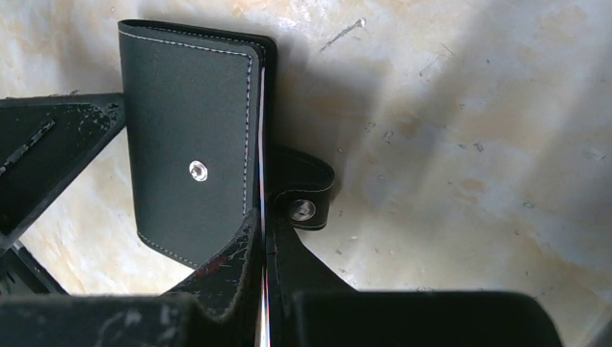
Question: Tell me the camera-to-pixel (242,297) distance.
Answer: 7.5 cm

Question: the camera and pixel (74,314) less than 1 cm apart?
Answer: no

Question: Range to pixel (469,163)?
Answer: 13.2 cm

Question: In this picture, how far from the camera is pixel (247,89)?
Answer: 14.8 cm

